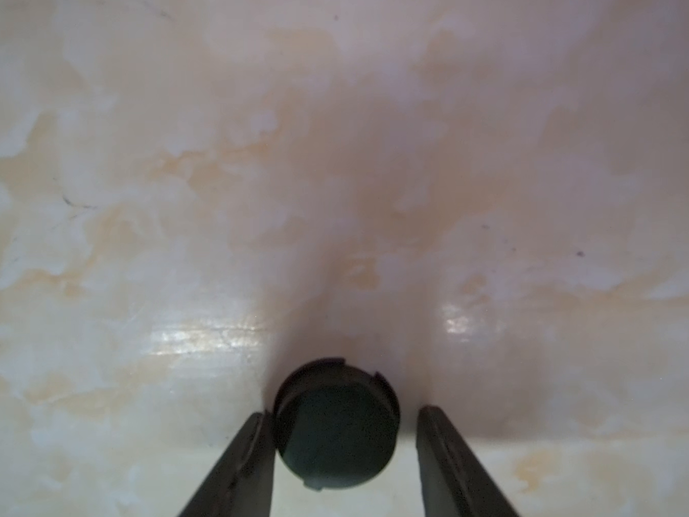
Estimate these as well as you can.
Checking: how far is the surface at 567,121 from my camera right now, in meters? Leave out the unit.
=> 0.077
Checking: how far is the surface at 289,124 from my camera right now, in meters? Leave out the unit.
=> 0.077
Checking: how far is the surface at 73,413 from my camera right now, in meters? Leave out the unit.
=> 0.102
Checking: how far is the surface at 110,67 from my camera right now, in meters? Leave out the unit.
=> 0.074
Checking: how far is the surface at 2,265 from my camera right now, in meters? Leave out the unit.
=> 0.088
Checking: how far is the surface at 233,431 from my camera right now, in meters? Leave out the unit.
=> 0.103
